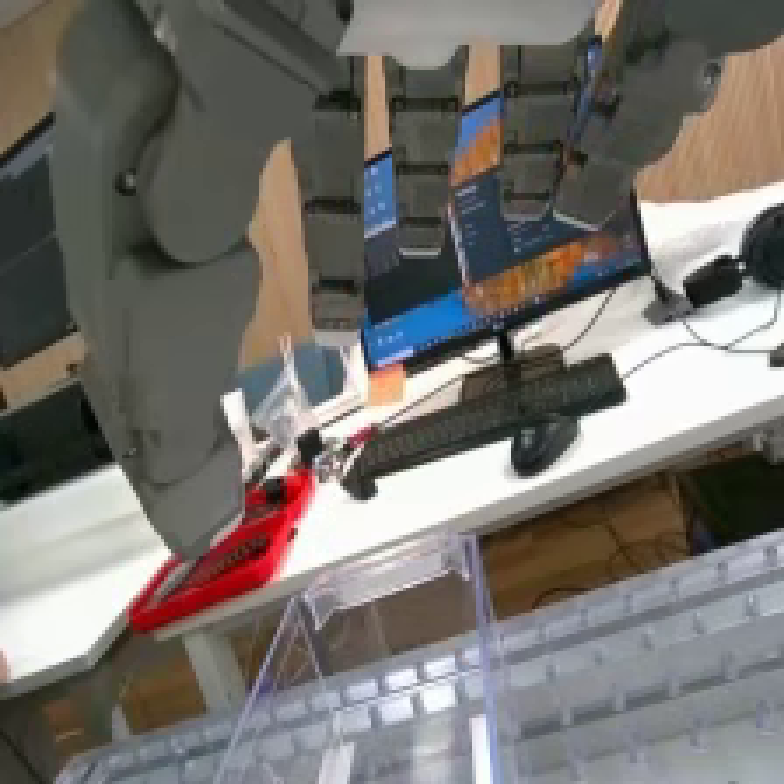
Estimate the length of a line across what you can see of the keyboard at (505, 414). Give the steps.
Actual size ≈ 44.7 cm
Edges: (347, 474), (619, 372)
Size in the image = √((619 - 347)² + (474 - 372)²) = 290 px
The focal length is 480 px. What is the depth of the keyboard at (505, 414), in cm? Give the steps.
Distance from the camera = focal length · actual size / size in the image = 480 · 44.7 / 290 = 74.0 cm
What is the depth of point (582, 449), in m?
0.594
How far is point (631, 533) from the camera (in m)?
1.775
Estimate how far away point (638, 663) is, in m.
0.233
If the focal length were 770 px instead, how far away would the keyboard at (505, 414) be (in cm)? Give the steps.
Distance from the camera = focal length · actual size / size in the image = 770 · 44.7 / 290 = 118.7 cm
